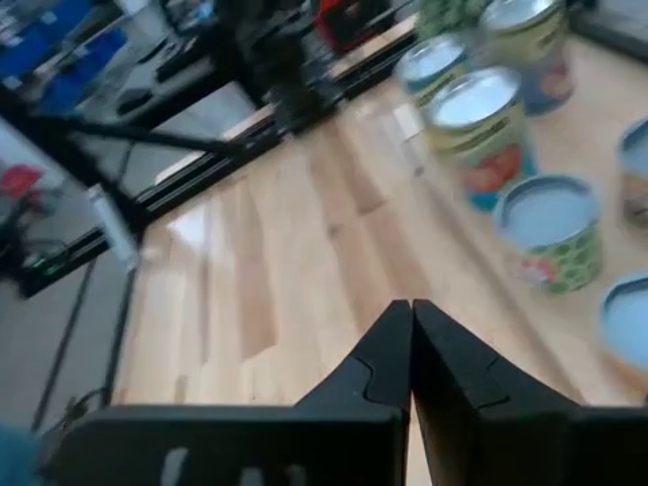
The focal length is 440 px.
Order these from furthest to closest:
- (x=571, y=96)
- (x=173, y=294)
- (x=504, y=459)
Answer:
(x=173, y=294) > (x=571, y=96) > (x=504, y=459)

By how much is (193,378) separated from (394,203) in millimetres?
304

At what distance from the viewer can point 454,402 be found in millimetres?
65

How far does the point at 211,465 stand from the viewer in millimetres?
36

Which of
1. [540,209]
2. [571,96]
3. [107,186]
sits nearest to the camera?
[540,209]

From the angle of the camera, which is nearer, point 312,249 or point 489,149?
point 489,149

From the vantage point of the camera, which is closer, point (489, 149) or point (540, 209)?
point (540, 209)

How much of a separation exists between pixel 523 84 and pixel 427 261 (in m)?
0.198

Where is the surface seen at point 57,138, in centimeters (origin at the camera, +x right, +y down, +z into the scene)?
(-40.0, -15.8, 70.2)

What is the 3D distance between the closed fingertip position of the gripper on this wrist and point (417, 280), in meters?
0.328

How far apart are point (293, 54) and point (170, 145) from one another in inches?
9.90

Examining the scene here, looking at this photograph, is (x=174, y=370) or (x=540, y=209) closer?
(x=540, y=209)

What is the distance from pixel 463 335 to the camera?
81mm

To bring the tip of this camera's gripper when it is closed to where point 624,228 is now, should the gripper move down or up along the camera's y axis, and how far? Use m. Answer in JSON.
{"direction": "up", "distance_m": 0.030}

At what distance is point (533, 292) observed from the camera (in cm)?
35.0

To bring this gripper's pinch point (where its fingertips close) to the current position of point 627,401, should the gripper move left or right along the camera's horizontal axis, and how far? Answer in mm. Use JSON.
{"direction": "right", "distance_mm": 177}

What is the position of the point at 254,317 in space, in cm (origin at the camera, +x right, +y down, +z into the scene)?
(-7.9, 8.7, 51.7)

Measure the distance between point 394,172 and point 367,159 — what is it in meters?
0.064

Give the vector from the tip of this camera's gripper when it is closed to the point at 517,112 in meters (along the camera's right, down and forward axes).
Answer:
(0.128, -0.121, 0.218)

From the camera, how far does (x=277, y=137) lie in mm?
769

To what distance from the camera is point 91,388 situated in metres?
0.581

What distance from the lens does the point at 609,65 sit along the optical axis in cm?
47.0

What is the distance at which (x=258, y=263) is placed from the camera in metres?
0.581

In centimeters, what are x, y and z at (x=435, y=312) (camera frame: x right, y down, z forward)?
(2.5, 1.5, 9.5)

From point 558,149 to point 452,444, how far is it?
395 millimetres

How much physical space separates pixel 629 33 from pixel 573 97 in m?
0.140

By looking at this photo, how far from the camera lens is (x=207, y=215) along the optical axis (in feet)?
2.436
